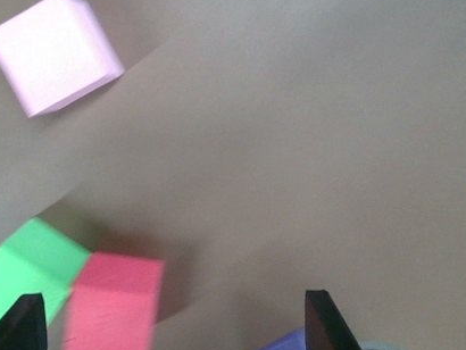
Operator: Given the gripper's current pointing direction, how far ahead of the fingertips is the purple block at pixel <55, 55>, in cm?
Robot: 13.8
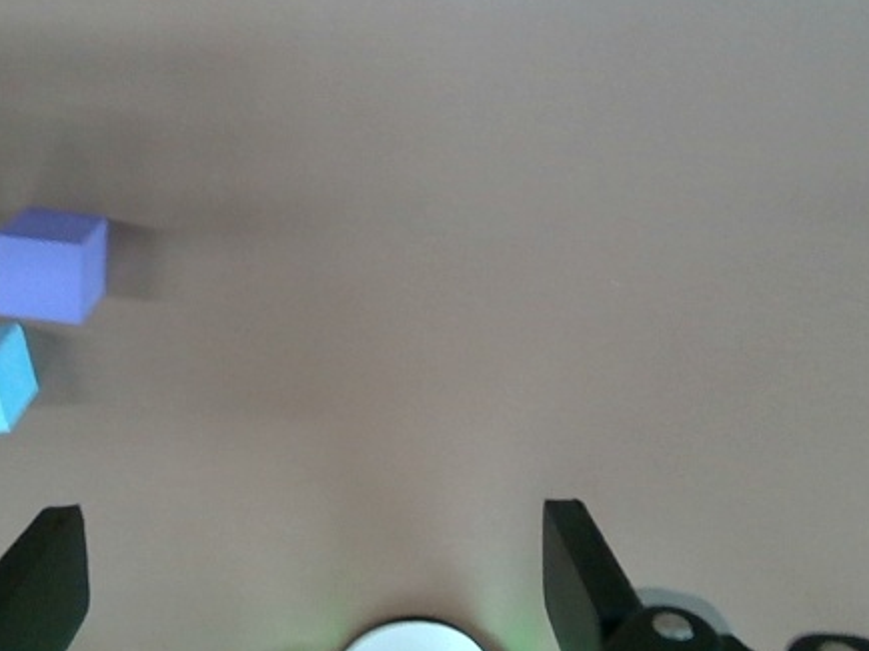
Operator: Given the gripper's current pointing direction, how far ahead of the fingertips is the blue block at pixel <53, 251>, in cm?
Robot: 36.3
